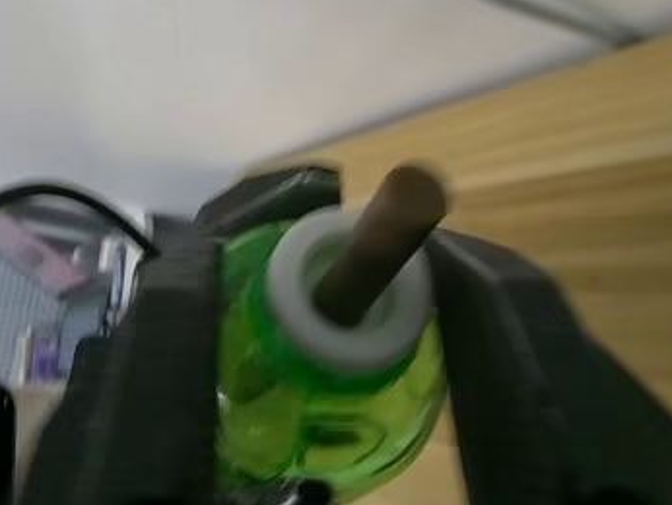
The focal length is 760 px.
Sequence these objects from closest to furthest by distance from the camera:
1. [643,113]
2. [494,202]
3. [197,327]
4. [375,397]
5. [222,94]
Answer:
[197,327] < [375,397] < [643,113] < [494,202] < [222,94]

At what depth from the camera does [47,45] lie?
1.564 ft

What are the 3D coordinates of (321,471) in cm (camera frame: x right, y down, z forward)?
(-0.2, 2.8, 10.0)

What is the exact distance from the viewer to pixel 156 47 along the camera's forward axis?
461 millimetres

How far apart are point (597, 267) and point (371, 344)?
26.7 cm

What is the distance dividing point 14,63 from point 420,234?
51.7 cm

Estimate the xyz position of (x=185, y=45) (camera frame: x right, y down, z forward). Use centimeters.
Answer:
(-9.3, -12.6, 45.1)

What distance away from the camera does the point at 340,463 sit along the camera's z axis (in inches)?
3.96

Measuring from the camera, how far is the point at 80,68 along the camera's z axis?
0.52 meters

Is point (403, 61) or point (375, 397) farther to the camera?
point (403, 61)

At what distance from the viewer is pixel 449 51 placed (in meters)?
0.40

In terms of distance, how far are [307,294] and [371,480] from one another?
30mm

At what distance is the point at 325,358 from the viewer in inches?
3.52

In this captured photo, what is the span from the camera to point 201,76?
502 mm

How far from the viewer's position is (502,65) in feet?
1.33

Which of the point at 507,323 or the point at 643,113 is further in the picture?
the point at 643,113

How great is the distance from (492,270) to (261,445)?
0.04 metres
